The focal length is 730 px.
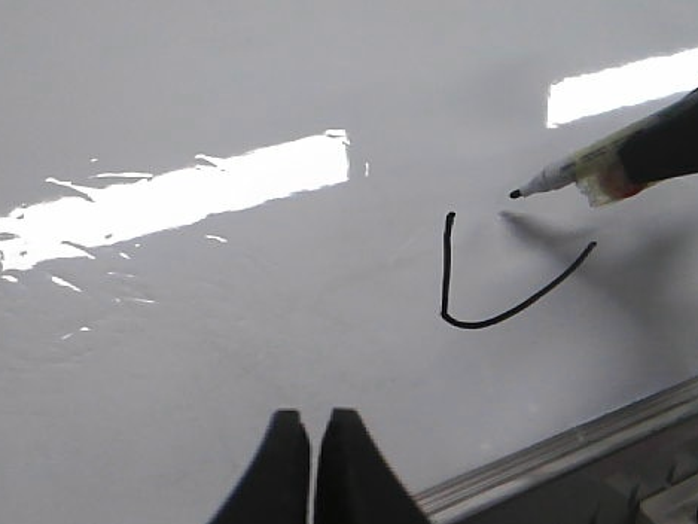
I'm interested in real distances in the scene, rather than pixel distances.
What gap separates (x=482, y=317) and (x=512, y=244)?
55mm

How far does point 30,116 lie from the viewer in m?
0.36

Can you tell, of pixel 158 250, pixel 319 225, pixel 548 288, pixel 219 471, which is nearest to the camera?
pixel 219 471

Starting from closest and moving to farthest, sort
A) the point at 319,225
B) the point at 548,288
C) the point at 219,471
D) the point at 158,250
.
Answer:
the point at 219,471 → the point at 158,250 → the point at 319,225 → the point at 548,288

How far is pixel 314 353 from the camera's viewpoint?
37.4 centimetres

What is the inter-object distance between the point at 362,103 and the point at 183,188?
0.13 m

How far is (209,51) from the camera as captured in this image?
0.41 m

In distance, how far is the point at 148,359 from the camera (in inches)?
13.51

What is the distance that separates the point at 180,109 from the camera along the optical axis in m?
0.40

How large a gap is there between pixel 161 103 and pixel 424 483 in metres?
0.24

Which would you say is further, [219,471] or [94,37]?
[94,37]

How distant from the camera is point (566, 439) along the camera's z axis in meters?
0.40

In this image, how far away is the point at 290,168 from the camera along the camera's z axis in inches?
16.07

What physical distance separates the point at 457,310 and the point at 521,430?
0.07 m

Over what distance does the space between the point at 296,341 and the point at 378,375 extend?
47 millimetres

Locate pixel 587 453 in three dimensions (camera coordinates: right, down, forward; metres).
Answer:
(0.126, 0.102, 0.400)

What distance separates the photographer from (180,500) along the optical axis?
32.6 centimetres

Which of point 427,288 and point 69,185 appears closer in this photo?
point 69,185

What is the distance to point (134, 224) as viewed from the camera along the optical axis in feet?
1.20

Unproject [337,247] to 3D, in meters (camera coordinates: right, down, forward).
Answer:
(-0.007, -0.008, 0.402)

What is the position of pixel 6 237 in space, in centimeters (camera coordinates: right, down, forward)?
(-16.1, -1.2, 34.0)

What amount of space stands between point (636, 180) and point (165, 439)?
0.900 ft
